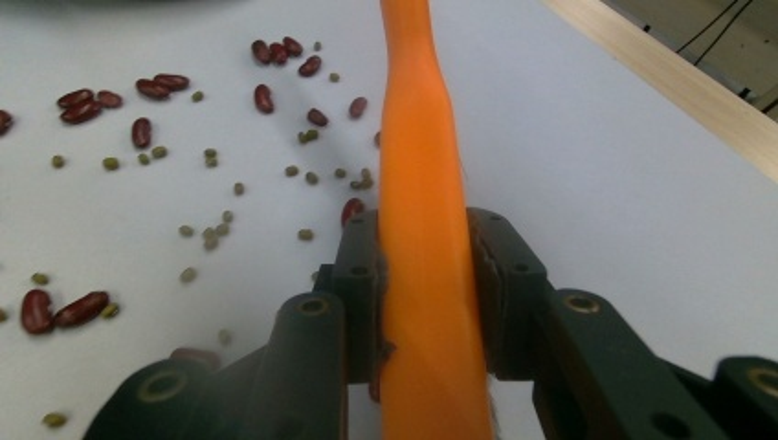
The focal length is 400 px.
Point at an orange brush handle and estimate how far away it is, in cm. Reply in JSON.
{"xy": [433, 374], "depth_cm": 7.4}
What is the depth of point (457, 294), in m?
0.082
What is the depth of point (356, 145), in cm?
19.0
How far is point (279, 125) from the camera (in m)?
0.189
